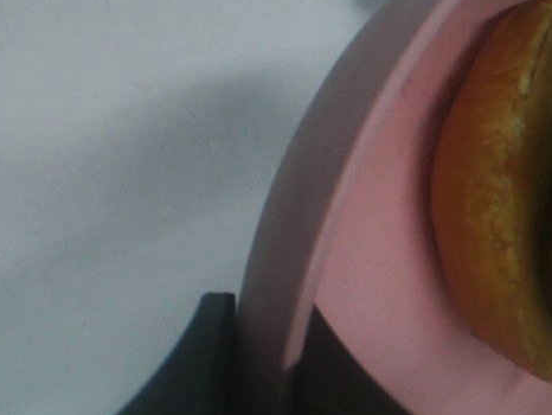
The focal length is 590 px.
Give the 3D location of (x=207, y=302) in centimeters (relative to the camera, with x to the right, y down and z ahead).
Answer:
(-1.3, 1.7, 10.9)

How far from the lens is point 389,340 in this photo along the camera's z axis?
0.149 m

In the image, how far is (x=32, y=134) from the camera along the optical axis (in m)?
0.257

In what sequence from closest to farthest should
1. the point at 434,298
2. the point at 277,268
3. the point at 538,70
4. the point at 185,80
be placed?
the point at 277,268 < the point at 538,70 < the point at 434,298 < the point at 185,80

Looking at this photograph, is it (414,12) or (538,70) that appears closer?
(414,12)

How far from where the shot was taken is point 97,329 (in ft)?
0.996

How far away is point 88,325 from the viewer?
0.299m

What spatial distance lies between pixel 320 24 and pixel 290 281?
296mm

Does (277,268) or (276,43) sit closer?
(277,268)

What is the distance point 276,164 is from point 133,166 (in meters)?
0.100

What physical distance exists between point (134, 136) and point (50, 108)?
45mm

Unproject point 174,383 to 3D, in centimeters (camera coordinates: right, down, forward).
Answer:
(-1.4, 2.4, 8.2)

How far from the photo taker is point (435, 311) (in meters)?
0.159

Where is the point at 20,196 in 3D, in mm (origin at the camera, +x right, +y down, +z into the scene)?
(-114, -5, 260)

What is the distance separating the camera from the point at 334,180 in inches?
3.48

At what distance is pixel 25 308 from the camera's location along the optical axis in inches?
10.81

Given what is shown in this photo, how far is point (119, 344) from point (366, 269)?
21.2 centimetres

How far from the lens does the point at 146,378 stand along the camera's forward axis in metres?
0.332

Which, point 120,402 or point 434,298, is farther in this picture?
point 120,402

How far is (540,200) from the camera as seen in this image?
135 millimetres

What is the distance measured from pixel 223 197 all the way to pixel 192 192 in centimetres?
2.3

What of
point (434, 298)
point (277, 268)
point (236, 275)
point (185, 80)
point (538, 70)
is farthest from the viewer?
point (236, 275)

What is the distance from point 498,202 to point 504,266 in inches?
0.58
